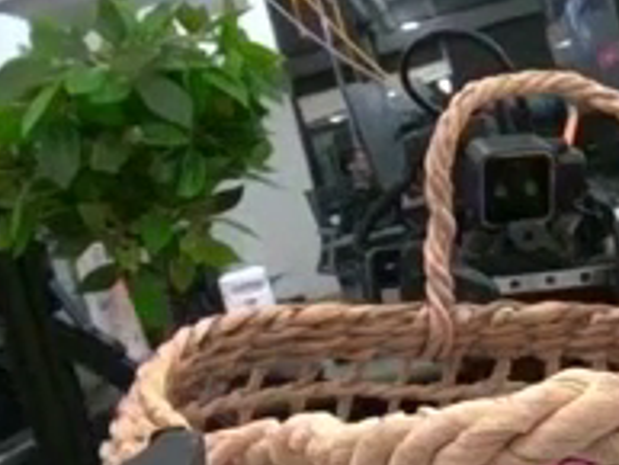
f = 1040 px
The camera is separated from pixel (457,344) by 18 inches.
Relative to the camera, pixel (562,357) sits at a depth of 18 inches.
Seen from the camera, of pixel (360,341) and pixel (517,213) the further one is pixel (517,213).
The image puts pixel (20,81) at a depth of 24 inches.
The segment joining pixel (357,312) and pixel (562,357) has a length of 4 inches.
